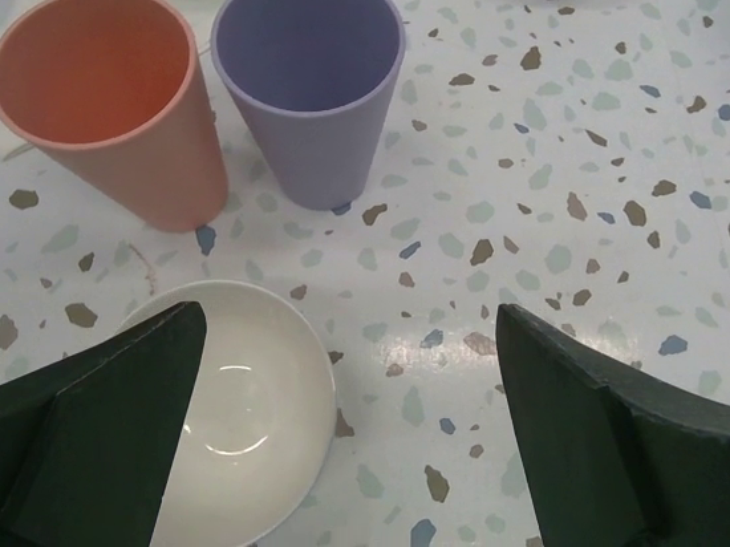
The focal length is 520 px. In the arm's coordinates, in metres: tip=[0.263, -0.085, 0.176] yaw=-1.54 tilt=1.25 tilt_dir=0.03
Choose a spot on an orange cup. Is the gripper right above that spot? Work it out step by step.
Orange cup: at (96, 78)
Where the gripper would land: (354, 388)
Error right in the picture: about -0.137 m
Error up in the picture: about 0.144 m
Picture right, in the arm's axes = (cos(yaw), sin(yaw)) = (cos(-1.54), sin(-1.54)) = (0.031, -1.000)
Picture up, in the arm's axes = (-sin(yaw), cos(yaw)) = (1.000, 0.031)
Move = error right * picture right + error up * picture up = -0.137 * (0.031, -1.000) + 0.144 * (1.000, 0.031) = (0.140, 0.141) m
Goal = tip + move = (0.263, -0.085) + (0.140, 0.141) = (0.403, 0.056) m
Distance to move = sqrt(0.140^2 + 0.141^2) = 0.199 m
Lined up (within 0.02 m)? 0.199 >= 0.02, so no
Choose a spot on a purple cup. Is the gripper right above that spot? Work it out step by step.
Purple cup: at (308, 41)
Where the gripper would land: (354, 388)
Error right in the picture: about -0.027 m
Error up in the picture: about 0.170 m
Picture right, in the arm's axes = (cos(yaw), sin(yaw)) = (cos(-1.54), sin(-1.54)) = (0.031, -1.000)
Picture up, in the arm's axes = (-sin(yaw), cos(yaw)) = (1.000, 0.031)
Move = error right * picture right + error up * picture up = -0.027 * (0.031, -1.000) + 0.170 * (1.000, 0.031) = (0.169, 0.032) m
Goal = tip + move = (0.263, -0.085) + (0.169, 0.032) = (0.432, -0.053) m
Distance to move = sqrt(0.169^2 + 0.032^2) = 0.172 m
Lined up (within 0.02 m)? 0.172 >= 0.02, so no
